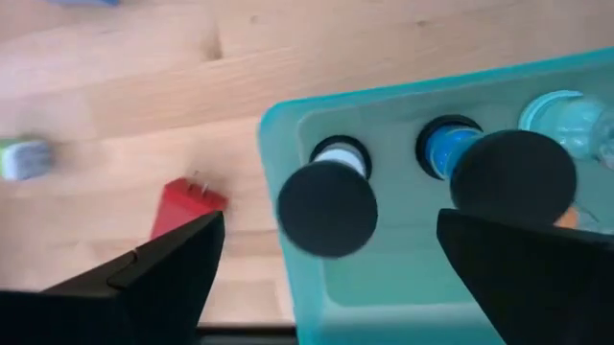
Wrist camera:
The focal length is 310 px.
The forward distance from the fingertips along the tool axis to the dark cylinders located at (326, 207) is 3 centimeters.
